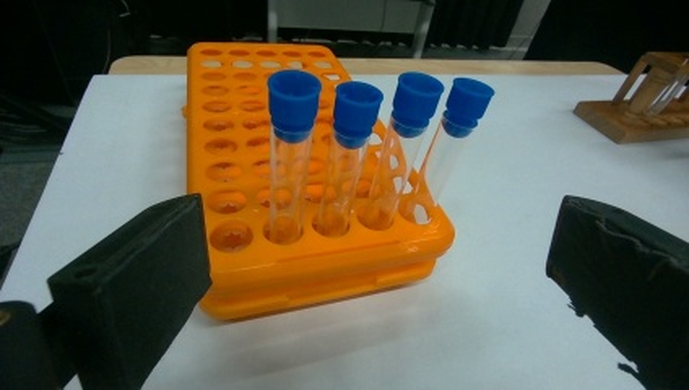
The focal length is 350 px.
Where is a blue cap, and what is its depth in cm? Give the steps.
Position in the image: (293, 85)
Opposite edges: (294, 70), (294, 142)
Apparent size = 142 − 70 = 72 px
Actual size ≈ 2.2 cm
Depth = focal length × actual size ÷ apparent size = 350 × 2.2 ÷ 72 = 10.7 cm
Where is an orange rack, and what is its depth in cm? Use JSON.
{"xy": [273, 278], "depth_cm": 14.9}
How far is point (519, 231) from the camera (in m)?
0.251
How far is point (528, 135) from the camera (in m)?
0.360
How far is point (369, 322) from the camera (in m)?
0.183
